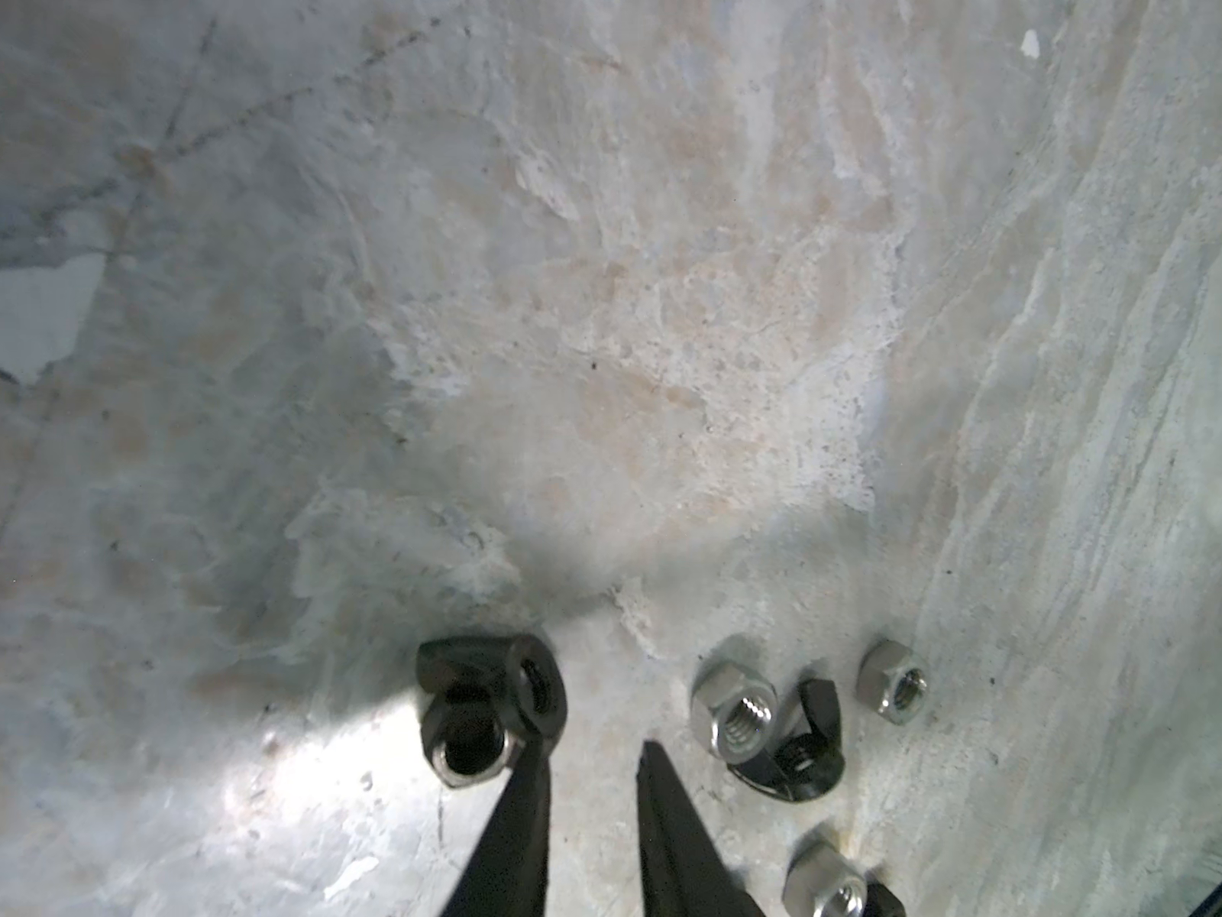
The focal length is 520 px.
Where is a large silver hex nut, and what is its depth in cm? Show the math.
Location: (809, 886)
Endpoints: (786, 879), (864, 879)
Size in pixels = 864 - 786 = 78 px
True size ≈ 2.4 cm
Distance = focal length * true size / size in pixels = 520 * 2.4 / 78 = 16.0 cm
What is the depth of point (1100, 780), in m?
0.254
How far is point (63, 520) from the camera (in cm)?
8.2
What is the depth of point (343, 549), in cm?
9.9
